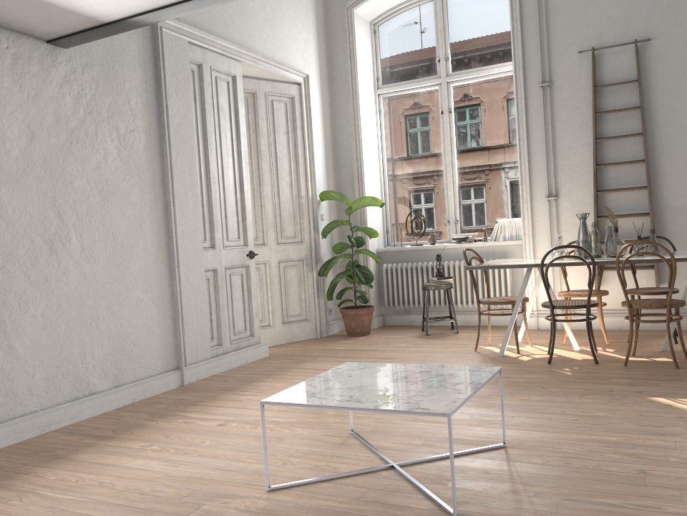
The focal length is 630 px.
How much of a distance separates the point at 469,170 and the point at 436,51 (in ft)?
4.81

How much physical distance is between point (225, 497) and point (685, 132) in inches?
214

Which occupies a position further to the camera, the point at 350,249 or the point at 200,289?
the point at 350,249

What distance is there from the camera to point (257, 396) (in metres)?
4.49

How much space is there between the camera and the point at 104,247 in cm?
442

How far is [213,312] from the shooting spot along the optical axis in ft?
18.1

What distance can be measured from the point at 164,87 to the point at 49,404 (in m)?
2.55

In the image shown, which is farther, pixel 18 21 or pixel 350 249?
pixel 350 249

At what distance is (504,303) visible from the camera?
5.46m

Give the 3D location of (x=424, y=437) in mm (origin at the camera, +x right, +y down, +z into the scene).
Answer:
(424, 944, 3337)

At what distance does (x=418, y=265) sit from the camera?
7.35m

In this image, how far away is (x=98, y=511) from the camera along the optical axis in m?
2.64

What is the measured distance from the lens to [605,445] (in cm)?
304

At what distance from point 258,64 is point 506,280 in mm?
3514

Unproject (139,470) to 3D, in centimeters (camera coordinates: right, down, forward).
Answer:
(-100, 104, 311)

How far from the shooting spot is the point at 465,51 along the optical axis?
739 centimetres

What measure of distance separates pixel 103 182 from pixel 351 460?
105 inches

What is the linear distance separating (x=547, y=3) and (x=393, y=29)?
1974mm

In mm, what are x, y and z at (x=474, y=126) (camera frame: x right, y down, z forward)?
(1525, -1525, 7382)

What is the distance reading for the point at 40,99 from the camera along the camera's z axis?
13.2ft

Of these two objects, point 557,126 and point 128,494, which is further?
point 557,126

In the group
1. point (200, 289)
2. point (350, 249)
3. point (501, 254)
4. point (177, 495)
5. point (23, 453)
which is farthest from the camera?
point (350, 249)

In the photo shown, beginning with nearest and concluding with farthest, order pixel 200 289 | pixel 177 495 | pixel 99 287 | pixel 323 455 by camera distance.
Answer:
pixel 177 495 < pixel 323 455 < pixel 99 287 < pixel 200 289
